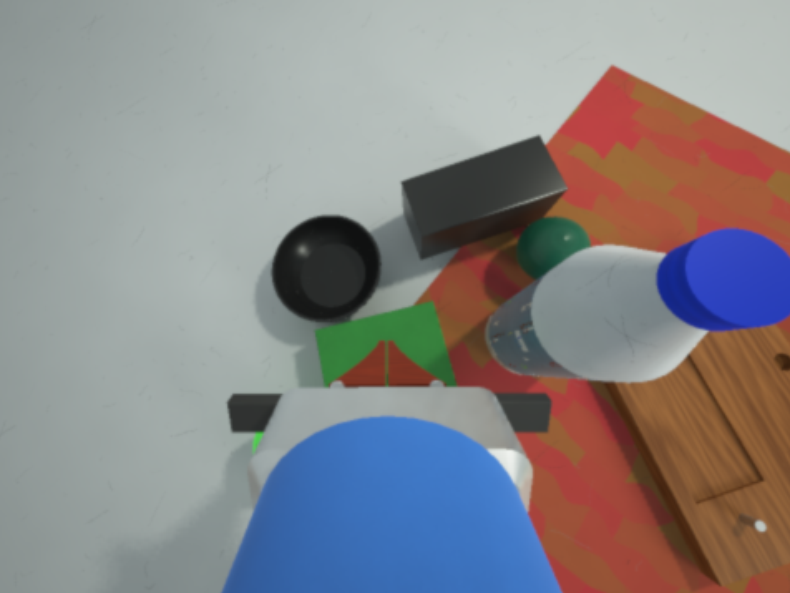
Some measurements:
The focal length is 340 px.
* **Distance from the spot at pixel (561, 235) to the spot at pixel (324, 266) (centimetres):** 20.7
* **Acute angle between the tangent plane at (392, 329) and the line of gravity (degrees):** 90
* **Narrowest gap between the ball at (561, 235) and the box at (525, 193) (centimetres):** 0.8
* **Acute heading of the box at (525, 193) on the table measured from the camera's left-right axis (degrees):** 18
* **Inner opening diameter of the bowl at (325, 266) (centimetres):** 9.5
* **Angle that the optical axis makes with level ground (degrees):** 78
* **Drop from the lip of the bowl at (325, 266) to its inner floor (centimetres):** 2.8
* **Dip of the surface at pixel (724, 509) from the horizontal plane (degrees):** 0
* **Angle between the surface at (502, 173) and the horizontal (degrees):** 0
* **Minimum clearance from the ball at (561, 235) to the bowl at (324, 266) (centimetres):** 11.7
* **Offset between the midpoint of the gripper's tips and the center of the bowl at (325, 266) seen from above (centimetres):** 10.1
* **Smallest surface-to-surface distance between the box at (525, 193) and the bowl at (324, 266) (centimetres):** 3.5
